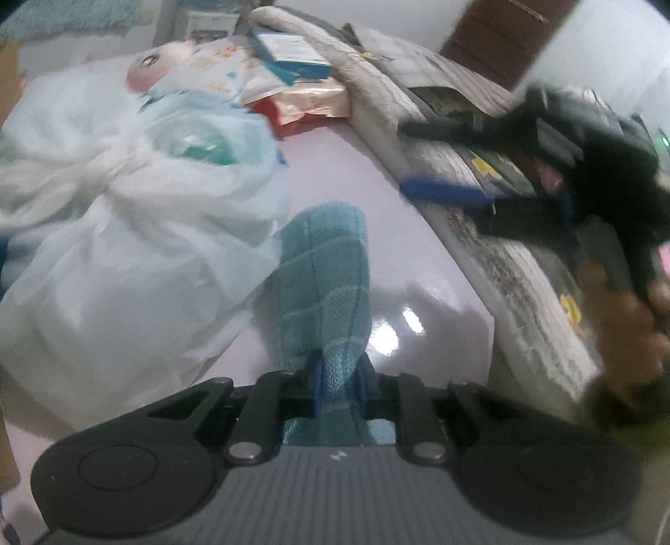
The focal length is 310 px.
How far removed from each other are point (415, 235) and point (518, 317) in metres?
0.132

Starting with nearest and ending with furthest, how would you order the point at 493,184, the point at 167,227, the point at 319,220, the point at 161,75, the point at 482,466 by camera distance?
the point at 482,466, the point at 167,227, the point at 319,220, the point at 161,75, the point at 493,184

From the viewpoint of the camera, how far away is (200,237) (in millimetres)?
127

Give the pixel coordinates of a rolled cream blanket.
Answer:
(494, 251)

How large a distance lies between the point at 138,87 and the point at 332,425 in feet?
1.031

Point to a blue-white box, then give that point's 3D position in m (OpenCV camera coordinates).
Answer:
(292, 55), at (-0.054, -0.263, 0.284)

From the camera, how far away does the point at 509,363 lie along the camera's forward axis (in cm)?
26.7

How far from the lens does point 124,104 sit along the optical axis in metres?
0.115

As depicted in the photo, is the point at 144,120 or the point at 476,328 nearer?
the point at 144,120

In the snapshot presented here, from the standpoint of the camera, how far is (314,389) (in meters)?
0.094

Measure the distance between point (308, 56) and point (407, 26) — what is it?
2143 mm

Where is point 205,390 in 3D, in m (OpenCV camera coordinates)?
(-0.040, 0.032, 0.083)

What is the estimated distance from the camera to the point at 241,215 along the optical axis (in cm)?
14.6

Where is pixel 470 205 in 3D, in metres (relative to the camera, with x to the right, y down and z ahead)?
(0.085, -0.050, 0.184)

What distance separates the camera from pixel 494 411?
0.239ft

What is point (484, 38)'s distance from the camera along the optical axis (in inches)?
63.30

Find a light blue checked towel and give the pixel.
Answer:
[324,276]

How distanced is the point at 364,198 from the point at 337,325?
192 millimetres

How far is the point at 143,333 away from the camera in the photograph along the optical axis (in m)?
0.102

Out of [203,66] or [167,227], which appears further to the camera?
[203,66]

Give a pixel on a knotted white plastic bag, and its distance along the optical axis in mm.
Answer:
[126,235], 101 mm
